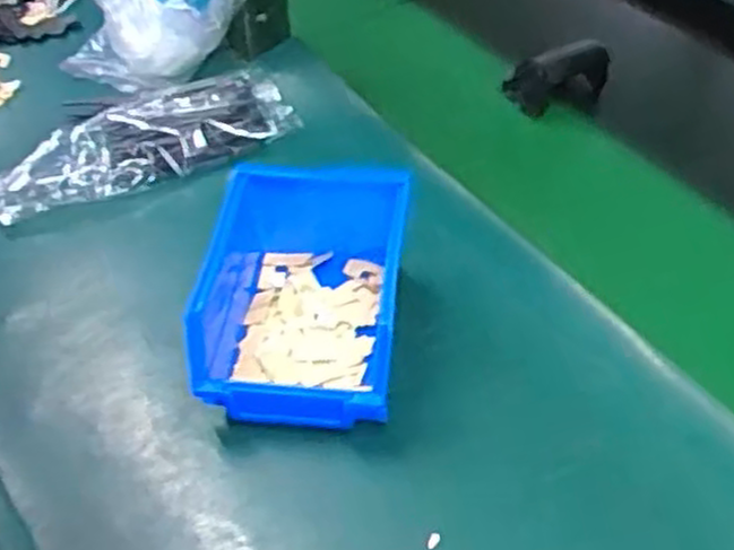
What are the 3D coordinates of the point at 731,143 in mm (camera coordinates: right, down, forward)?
(309, -111, 745)

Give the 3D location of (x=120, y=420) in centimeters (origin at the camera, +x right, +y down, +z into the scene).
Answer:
(-14.1, 8.4, 50.8)

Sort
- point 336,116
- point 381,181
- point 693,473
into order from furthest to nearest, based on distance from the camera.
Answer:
point 336,116, point 381,181, point 693,473

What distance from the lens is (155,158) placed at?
0.63 metres

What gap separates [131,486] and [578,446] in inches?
9.57

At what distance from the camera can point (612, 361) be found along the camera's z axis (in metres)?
0.52

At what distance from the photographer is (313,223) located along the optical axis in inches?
21.79

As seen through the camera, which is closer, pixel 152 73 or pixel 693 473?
pixel 693 473

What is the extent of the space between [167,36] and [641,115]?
413 mm

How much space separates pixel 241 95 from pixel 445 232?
0.661 feet

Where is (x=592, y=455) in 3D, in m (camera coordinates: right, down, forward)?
(0.122, 0.098, 0.479)

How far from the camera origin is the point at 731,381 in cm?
52.9

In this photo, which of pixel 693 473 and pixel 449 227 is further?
pixel 449 227

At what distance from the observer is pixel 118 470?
0.48 metres

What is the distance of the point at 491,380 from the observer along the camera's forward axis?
1.695ft

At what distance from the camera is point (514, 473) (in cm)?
47.9

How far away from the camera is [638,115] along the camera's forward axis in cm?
78.2

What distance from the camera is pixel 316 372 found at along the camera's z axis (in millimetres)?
513

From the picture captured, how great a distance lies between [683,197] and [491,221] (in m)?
0.13

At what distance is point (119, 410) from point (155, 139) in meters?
0.21

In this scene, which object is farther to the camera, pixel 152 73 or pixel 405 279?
pixel 152 73

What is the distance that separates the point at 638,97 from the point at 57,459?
0.57 m

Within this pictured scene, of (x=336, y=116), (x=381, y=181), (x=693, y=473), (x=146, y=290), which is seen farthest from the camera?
(x=336, y=116)
